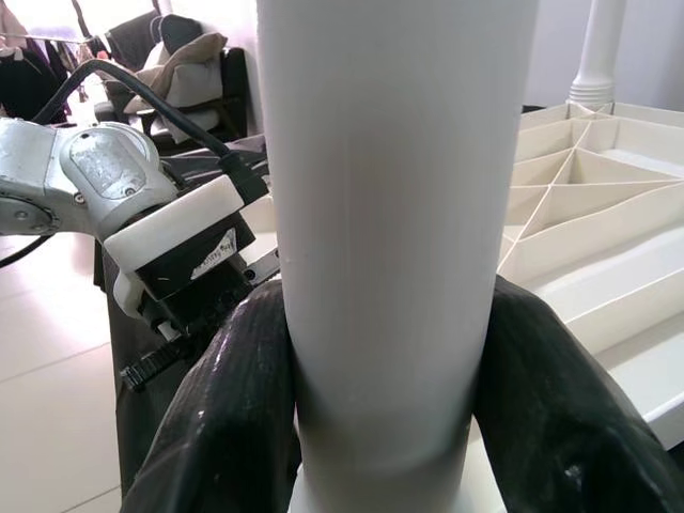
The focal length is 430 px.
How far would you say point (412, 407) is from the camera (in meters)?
0.07

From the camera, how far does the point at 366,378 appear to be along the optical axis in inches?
2.48

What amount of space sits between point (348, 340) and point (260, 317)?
17mm

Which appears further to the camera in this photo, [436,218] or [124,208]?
[124,208]

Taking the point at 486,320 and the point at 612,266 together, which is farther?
the point at 612,266

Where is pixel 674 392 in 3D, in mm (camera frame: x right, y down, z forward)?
(142, 60, 183)

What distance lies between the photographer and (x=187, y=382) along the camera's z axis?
6.2 centimetres

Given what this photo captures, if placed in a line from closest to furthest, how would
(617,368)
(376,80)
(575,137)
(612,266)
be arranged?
(376,80)
(617,368)
(612,266)
(575,137)

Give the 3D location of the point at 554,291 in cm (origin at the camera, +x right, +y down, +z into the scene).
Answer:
(12.7, 2.4, 25.7)

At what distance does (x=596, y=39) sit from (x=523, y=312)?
1.911 feet

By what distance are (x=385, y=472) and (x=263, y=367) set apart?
0.03 metres

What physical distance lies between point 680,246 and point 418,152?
0.33 meters

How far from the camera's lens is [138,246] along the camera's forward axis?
0.528 feet

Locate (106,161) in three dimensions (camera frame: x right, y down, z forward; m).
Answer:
(-0.120, -0.046, 0.218)

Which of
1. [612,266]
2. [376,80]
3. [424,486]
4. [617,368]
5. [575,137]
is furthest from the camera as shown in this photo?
[575,137]

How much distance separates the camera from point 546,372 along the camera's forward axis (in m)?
0.06

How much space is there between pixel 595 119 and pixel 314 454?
567mm

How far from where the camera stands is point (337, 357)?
0.206 ft

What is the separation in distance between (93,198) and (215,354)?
18.9 cm

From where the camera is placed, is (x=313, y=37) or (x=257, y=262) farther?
(x=257, y=262)

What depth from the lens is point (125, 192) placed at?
21.5 centimetres

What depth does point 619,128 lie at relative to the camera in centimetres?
48.6

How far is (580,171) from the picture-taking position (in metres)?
0.40
